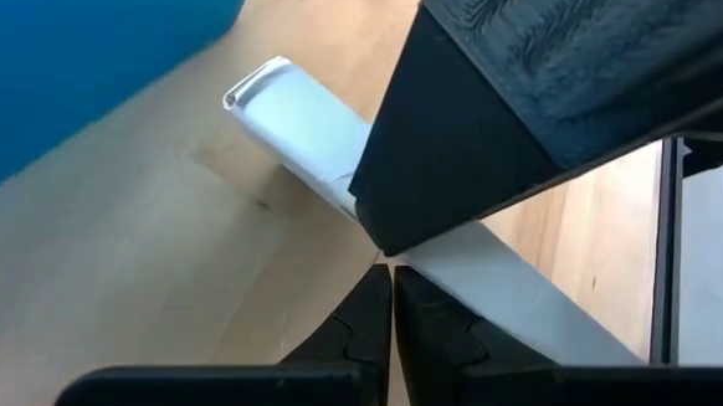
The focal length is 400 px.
Does the camera see the surface at (x=62, y=288) from a shorter distance than the surface at (x=372, y=184)? (Y/N) N.
Find the distance between the surface at (x=209, y=347) and the camera. [centimeters] A rough figure will do. About 13 cm.
The surface at (x=62, y=288) from the surface at (x=209, y=347), distance (centimeters)? A rough figure will do. About 5 cm.
Would the surface at (x=288, y=150) be more than 19 cm from the camera in this shot? (Y/N) N.
Measure the surface at (x=30, y=195) to the surface at (x=288, y=150), straight line. [centimeters] A rough figure will do. About 9 cm.
How far are the surface at (x=441, y=82) and the surface at (x=230, y=293) from each other (centimeters)? A rough figure will do. About 11 cm.
State how much farther from the camera the surface at (x=230, y=293) is than the surface at (x=441, y=82). [centimeters] A rough figure will do. About 8 cm.
is the surface at (x=30, y=195) further away than 7 cm from cam
(Y/N) Y.
